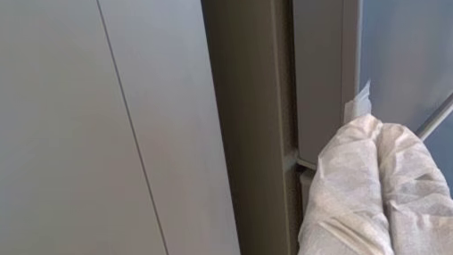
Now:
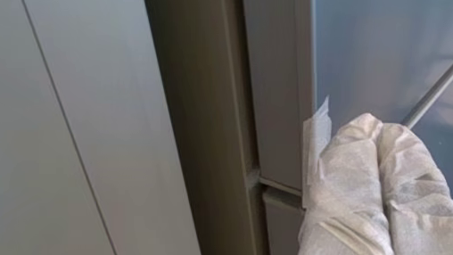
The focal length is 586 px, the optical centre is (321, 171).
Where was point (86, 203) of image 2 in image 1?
[139, 173]
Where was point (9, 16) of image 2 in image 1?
out of view
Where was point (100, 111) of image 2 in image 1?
[156, 85]
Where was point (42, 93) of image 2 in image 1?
[106, 64]
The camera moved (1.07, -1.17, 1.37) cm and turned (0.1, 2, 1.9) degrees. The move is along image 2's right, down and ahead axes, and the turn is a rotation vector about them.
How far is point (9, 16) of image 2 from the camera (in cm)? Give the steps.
Same point in image 1: out of view, so can't triangulate
Estimated depth ≈ 23.0 cm
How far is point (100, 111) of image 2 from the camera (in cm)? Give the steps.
Same point in image 1: (156, 85)
Lens distortion: small
Corrected for the turn = (156, 85) rotated by (-0.1, -2, -1.9) degrees = (131, 91)
Shift in x = 131 − 100 = 31 px
Pixels from centre = 131 − 321 = -190 px
Depth = (focal length × move right − pixels from centre × move ahead) ÷ shift = (586 × 1.07 − (-190) × 1.37) ÷ 31 = (627.02 − (-260.3)) ÷ 31 = 887.32 ÷ 31 = 28.6 cm
